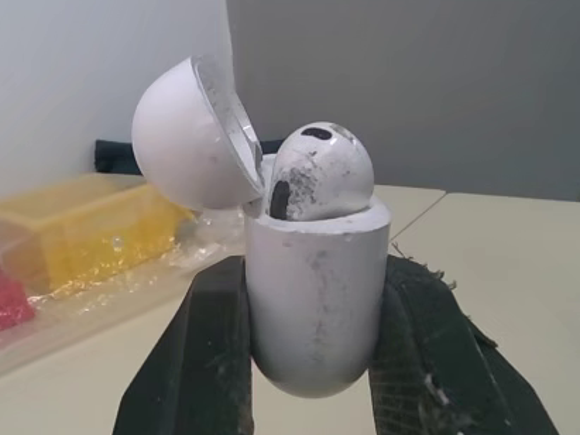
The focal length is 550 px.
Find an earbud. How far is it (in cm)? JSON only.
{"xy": [323, 181], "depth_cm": 7.3}
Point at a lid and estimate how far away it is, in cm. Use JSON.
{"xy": [198, 153], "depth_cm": 7.1}
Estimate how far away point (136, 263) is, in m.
0.52
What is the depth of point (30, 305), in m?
0.45
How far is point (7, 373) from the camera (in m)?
0.39
